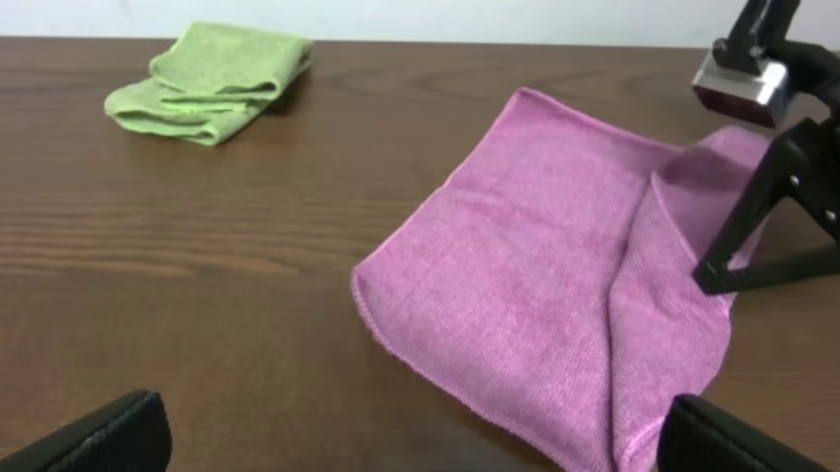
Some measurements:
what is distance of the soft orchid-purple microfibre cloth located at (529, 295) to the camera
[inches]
12.5
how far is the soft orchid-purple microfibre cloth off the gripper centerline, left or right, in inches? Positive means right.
2.8
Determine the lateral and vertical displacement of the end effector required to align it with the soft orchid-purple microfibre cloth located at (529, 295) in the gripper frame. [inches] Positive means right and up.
(2.8, -4.0)
